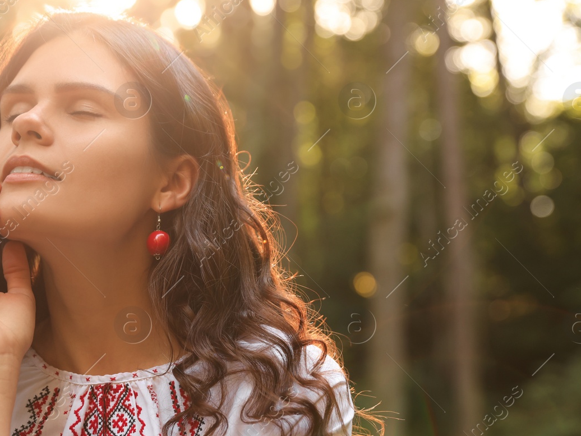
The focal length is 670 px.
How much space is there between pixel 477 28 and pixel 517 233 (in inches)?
196

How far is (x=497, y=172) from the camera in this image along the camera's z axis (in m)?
15.7

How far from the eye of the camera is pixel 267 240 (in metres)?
2.43

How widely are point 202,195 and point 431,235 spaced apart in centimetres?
1343

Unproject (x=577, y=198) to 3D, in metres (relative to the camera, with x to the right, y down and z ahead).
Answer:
(5.99, -0.40, 14.45)

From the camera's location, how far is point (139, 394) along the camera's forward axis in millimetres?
2063

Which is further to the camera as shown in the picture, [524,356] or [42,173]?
[524,356]

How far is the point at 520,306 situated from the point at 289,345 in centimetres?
1309

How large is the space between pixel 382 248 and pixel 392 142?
4.58ft

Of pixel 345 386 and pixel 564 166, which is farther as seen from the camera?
pixel 564 166

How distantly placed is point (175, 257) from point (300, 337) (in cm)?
49

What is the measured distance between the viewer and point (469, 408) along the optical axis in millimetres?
9460

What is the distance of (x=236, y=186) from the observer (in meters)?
2.41

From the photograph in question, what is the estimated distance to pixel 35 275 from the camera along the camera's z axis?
2.39 metres

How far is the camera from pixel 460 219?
30.7 ft

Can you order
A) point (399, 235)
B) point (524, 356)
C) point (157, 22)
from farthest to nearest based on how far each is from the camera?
point (524, 356) > point (157, 22) > point (399, 235)

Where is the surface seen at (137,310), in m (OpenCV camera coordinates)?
(-0.51, 0.31, 2.21)

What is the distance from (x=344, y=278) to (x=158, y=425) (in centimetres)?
1360

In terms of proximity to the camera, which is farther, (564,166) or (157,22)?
(564,166)

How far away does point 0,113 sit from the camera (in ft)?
7.41

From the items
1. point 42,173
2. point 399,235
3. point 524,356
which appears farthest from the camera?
point 524,356

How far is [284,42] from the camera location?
11059 mm

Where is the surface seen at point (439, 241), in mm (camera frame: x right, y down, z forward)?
(2939, 455, 13502)
